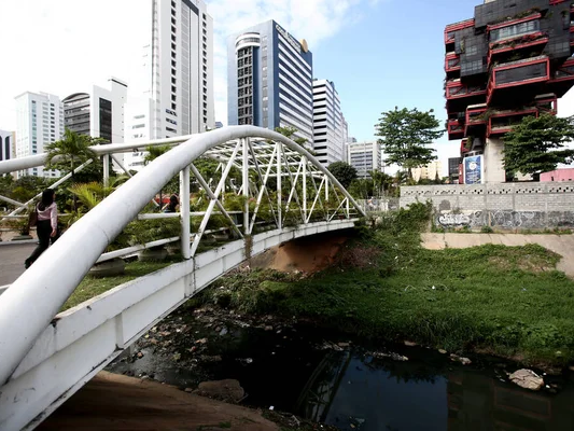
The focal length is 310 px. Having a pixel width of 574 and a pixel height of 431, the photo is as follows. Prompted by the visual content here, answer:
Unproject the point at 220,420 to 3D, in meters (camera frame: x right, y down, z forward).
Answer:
(-1.50, 4.62, 7.12)

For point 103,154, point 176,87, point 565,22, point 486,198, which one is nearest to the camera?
point 103,154

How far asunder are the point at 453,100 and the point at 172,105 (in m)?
49.7

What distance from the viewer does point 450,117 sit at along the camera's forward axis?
45944mm

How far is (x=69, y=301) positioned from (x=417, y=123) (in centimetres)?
3156

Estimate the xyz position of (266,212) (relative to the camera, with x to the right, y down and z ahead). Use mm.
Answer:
(-679, -90, 10521)

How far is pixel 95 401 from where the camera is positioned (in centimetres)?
698

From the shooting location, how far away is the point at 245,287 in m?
17.0

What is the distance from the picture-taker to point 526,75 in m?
29.9

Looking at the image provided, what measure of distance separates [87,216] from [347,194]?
16.5m

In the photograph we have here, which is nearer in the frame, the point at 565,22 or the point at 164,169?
the point at 164,169

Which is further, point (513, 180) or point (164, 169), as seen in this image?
point (513, 180)

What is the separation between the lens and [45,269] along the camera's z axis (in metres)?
2.66

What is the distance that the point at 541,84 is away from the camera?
29958 millimetres

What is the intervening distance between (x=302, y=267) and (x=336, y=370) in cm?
844

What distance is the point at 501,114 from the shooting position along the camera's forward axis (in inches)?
1280

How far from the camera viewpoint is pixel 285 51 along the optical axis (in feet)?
234

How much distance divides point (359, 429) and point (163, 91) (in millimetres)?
64020

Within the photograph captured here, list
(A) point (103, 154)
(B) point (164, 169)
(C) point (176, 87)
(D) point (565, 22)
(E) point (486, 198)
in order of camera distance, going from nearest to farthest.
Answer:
(B) point (164, 169), (A) point (103, 154), (E) point (486, 198), (D) point (565, 22), (C) point (176, 87)

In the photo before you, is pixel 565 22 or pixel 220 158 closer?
pixel 220 158

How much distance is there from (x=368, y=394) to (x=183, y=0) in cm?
7618

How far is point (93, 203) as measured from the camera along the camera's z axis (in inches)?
204

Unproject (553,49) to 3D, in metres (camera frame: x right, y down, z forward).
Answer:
(26.03, -16.28, 30.08)
